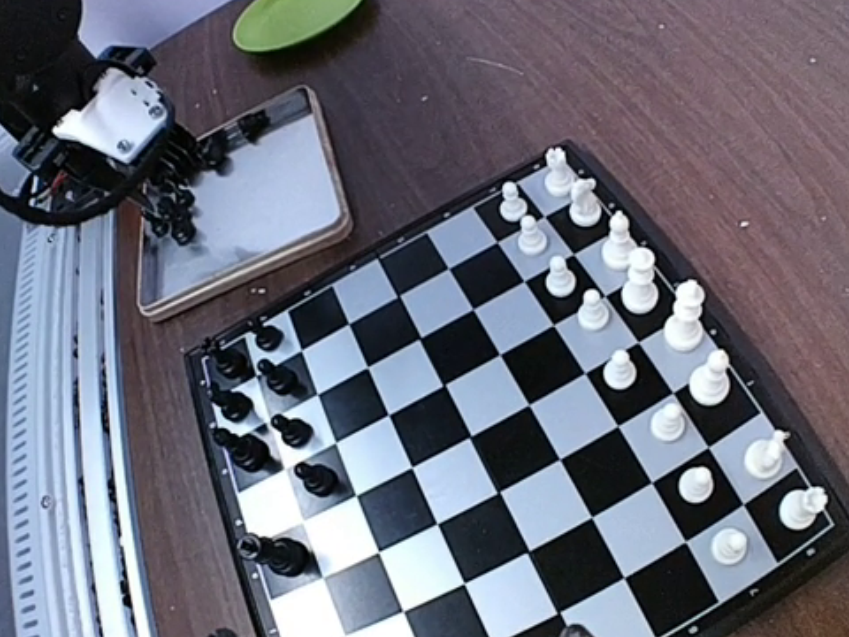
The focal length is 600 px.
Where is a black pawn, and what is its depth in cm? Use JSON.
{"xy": [317, 478], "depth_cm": 29.4}
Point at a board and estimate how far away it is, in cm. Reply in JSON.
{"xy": [506, 505], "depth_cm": 26.6}
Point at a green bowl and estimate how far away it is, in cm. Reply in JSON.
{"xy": [301, 6], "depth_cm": 56.2}
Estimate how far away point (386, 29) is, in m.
0.499
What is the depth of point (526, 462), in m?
0.272
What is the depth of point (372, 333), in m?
0.334
